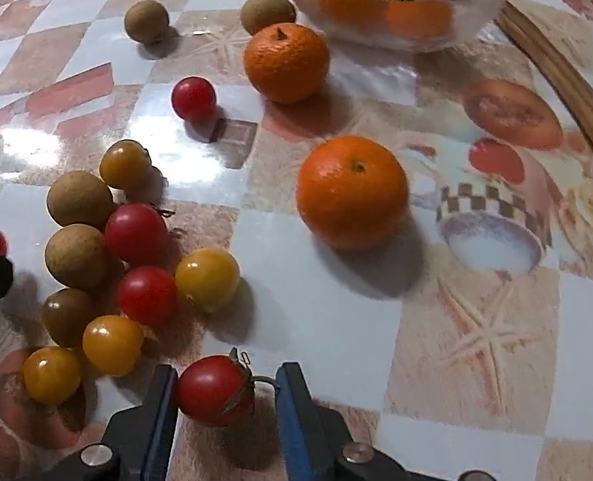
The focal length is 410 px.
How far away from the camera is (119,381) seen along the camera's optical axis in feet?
0.436

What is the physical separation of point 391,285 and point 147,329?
89 mm

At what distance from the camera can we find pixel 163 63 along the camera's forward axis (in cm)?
19.2

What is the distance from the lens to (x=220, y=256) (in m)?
0.131

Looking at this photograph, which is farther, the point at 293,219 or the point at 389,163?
the point at 293,219

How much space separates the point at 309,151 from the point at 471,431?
122 millimetres

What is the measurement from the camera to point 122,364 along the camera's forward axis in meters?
0.122

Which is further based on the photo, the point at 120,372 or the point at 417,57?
the point at 417,57

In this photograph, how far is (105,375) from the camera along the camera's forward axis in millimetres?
134

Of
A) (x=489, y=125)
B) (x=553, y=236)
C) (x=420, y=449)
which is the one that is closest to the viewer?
(x=420, y=449)

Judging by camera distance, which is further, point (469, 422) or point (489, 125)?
point (489, 125)

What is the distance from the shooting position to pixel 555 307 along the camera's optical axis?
0.439ft

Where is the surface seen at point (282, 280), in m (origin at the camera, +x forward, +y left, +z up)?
(0.144, 0.005, -0.014)

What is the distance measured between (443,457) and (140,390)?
0.109 metres

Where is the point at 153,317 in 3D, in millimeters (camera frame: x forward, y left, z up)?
(128, 47, -25)

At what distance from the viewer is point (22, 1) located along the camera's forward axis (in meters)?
0.253

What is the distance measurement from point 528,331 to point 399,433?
0.199 feet

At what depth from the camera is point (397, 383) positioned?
0.422ft

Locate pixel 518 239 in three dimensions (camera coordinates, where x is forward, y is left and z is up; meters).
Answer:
(0.145, -0.088, 0.002)

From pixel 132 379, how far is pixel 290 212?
8.5cm

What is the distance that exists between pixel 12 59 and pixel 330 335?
0.274 metres

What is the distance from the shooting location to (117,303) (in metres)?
0.144

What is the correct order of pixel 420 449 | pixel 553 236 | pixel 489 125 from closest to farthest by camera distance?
pixel 420 449
pixel 553 236
pixel 489 125
